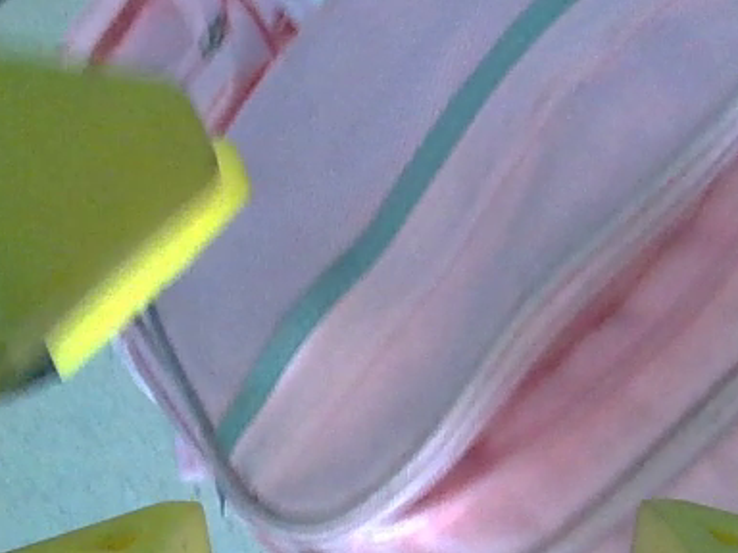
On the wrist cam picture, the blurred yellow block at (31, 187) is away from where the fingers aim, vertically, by 4.5 centimeters up.
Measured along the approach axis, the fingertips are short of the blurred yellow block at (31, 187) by 0.5 centimeters.
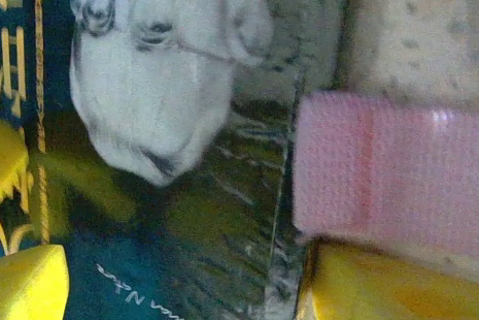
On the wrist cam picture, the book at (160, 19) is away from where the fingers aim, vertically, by 5.0 centimeters up.
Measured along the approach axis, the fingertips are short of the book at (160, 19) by 2.9 centimeters.
